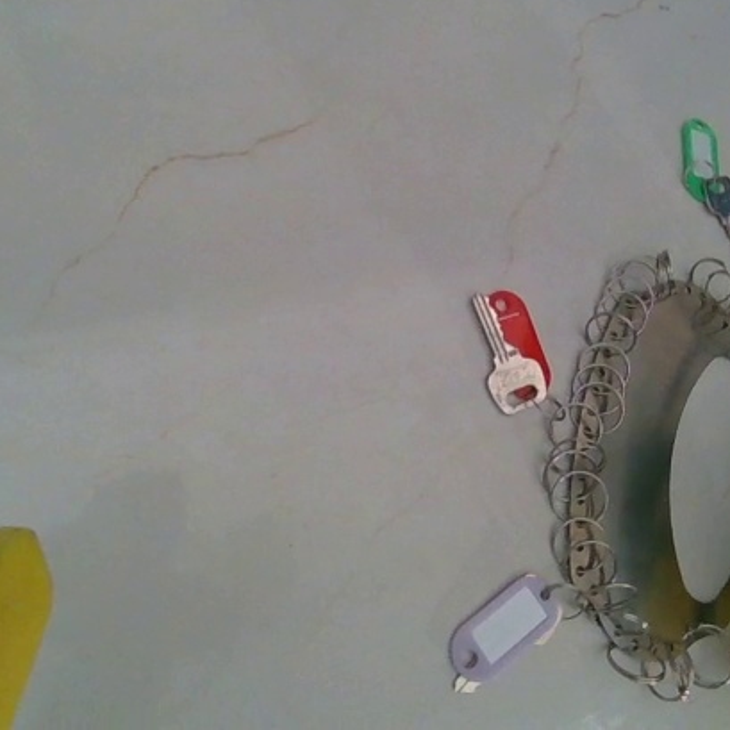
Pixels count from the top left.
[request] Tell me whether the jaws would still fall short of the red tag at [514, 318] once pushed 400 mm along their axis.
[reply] no
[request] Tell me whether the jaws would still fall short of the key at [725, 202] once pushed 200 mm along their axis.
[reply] yes
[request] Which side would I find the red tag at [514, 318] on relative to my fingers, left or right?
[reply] right
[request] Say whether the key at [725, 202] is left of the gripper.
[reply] no
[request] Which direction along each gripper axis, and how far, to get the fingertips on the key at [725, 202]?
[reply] right: 175 mm, down: 41 mm, forward: 286 mm
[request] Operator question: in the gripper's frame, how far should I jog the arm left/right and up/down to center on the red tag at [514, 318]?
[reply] right: 53 mm, down: 68 mm
